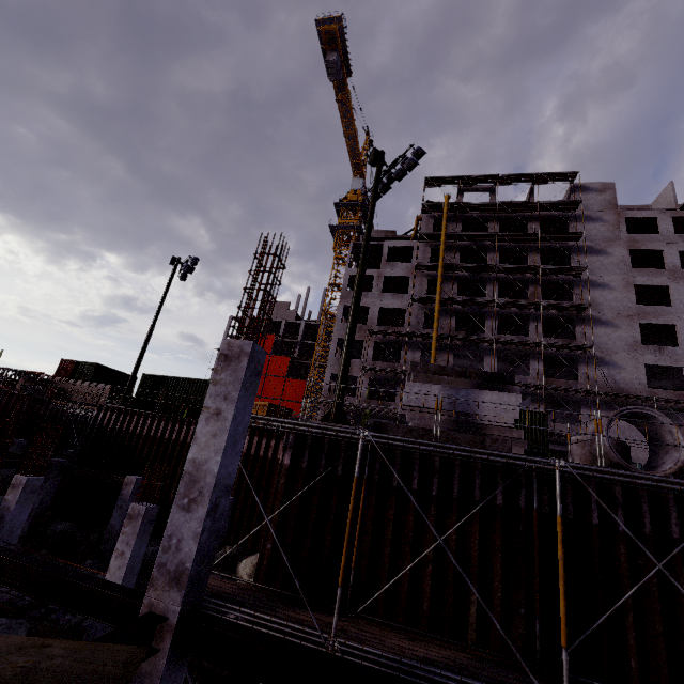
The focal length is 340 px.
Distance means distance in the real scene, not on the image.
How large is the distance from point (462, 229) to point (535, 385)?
21363 mm

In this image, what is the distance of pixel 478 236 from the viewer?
36.9 m

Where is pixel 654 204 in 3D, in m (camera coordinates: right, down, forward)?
(39.19, -17.22, 42.88)

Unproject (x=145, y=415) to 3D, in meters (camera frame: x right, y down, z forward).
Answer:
(-11.67, 4.36, 20.36)

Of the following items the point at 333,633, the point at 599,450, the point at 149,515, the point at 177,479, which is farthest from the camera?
the point at 177,479

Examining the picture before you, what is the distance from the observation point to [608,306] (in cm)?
3247

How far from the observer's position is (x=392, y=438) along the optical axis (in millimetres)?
8367

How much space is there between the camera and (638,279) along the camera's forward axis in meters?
32.8

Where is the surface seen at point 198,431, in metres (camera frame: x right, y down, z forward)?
(-2.39, 1.48, 5.68)

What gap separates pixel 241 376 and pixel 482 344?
31539mm

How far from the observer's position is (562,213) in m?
37.0

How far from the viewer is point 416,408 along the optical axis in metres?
12.9

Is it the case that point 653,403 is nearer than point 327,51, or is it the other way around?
point 653,403

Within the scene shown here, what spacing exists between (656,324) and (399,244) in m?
25.6

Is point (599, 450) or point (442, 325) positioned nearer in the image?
point (599, 450)

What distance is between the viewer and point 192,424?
63.9 ft

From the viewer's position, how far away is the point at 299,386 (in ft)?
196

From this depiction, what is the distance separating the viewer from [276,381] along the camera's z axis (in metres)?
61.0

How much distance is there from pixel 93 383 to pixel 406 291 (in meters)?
36.6

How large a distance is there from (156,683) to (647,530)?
9.57m

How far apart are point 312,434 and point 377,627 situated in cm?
452

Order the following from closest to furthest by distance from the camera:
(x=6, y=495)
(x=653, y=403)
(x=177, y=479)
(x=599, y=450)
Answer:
(x=599, y=450)
(x=6, y=495)
(x=177, y=479)
(x=653, y=403)

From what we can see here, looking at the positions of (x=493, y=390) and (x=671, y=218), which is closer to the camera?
(x=493, y=390)
